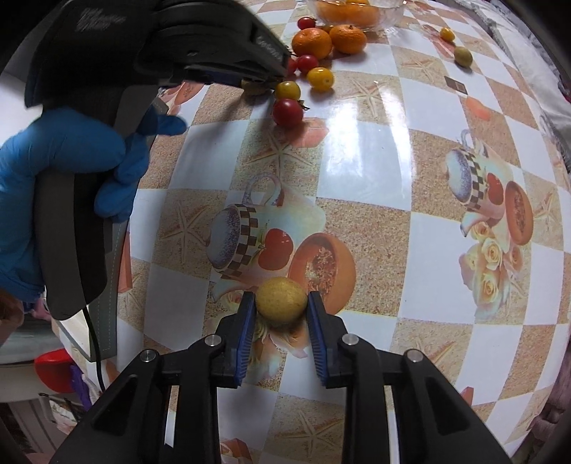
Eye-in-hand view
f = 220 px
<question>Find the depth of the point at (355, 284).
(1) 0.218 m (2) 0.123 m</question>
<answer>(2)</answer>
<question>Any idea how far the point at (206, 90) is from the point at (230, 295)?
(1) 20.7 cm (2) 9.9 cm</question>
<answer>(1)</answer>
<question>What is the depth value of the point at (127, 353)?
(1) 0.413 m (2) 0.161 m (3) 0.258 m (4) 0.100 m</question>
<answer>(2)</answer>
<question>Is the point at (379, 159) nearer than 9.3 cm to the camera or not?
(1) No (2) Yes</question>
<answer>(1)</answer>
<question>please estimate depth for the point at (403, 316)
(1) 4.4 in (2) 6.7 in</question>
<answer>(1)</answer>
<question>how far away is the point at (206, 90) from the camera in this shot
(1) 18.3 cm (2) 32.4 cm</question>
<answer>(1)</answer>
